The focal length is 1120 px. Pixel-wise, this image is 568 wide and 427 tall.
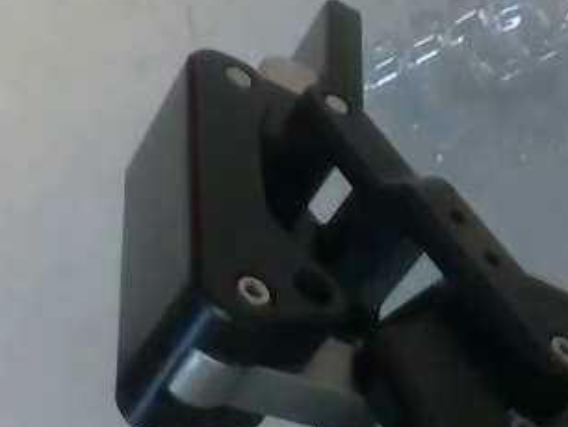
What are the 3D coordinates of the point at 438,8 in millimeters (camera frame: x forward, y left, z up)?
(350, -48, 63)

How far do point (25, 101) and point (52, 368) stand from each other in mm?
178

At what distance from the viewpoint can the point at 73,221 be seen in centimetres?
46.3

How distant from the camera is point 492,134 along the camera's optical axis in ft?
1.258

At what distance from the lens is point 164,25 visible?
0.377m

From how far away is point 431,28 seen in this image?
0.356 metres

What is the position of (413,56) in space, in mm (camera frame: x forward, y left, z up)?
(364, -41, 50)

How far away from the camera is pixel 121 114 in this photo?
1.349ft

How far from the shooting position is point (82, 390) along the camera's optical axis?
0.563 metres

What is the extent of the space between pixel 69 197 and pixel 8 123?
4.0 cm

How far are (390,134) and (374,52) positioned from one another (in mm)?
35

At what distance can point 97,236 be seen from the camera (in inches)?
18.40

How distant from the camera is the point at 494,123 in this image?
380 mm

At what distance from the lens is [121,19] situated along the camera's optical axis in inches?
14.89

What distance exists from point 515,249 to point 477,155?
51mm

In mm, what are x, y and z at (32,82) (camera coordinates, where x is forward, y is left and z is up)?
(408, 87, 45)
